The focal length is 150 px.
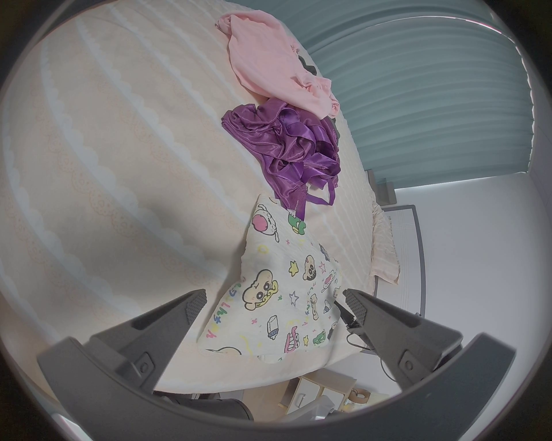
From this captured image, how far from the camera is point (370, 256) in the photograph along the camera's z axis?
949 mm

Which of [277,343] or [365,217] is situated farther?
[365,217]

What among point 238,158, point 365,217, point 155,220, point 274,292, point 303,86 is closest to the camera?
point 155,220

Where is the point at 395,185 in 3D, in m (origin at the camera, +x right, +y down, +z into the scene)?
(1.505, -0.437, 1.528)

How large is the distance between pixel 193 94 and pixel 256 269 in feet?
0.777

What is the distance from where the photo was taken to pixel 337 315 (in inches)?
11.65

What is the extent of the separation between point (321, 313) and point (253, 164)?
12.01 inches

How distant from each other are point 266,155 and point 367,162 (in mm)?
1729

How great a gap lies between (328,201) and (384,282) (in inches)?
46.88

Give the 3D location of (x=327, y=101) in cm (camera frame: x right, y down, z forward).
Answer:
(10.3, -23.4, 23.3)

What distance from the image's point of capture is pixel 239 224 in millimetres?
190

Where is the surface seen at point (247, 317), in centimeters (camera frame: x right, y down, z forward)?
(-2.8, 10.0, 13.4)

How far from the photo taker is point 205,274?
14.9cm

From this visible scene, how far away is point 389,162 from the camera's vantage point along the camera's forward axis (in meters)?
1.333

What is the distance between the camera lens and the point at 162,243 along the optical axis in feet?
0.395

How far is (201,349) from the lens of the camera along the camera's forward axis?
0.125 m

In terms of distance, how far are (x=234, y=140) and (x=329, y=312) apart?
372 millimetres

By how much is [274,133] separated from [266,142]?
37mm

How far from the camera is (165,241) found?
0.123 m

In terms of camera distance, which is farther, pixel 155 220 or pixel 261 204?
pixel 261 204

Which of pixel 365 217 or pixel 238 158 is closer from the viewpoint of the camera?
pixel 238 158

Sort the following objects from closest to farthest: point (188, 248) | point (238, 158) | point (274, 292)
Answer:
point (188, 248) < point (274, 292) < point (238, 158)

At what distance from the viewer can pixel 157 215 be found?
0.392ft
